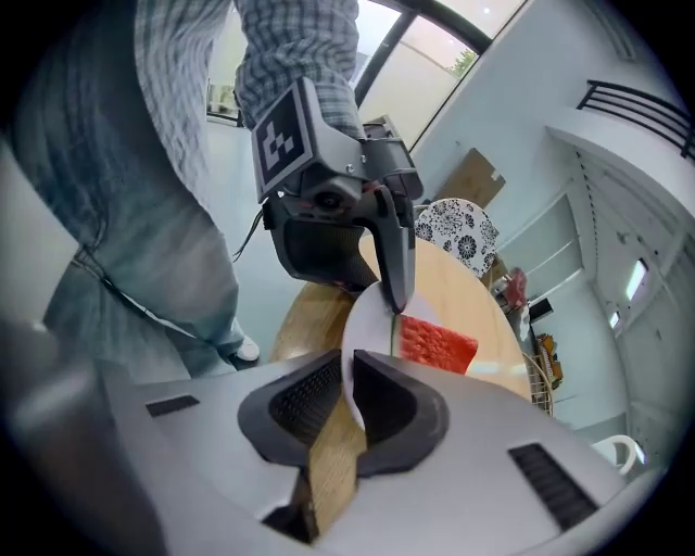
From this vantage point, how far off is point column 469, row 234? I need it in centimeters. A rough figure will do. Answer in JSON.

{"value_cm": 60}

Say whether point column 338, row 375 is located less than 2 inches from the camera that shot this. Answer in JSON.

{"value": false}

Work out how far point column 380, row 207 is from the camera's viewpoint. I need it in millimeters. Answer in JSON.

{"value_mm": 107}

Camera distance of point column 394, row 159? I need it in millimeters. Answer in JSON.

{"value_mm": 96}

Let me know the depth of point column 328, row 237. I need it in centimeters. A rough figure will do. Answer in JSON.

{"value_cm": 13}

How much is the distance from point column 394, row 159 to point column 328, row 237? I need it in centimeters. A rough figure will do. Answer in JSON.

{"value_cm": 8}

